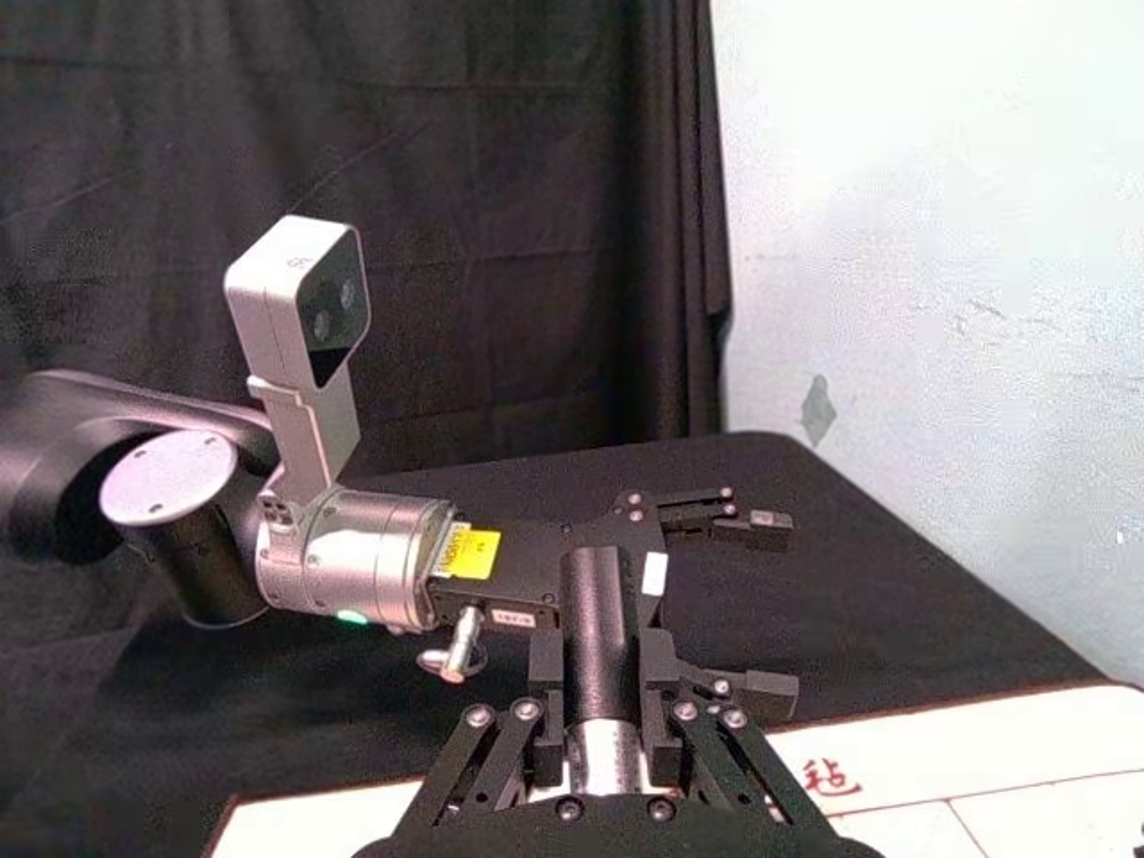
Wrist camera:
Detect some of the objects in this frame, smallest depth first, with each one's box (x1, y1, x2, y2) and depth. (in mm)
white paper sheet: [213, 685, 1144, 858], 336 mm
black curtain: [0, 0, 729, 806], 861 mm

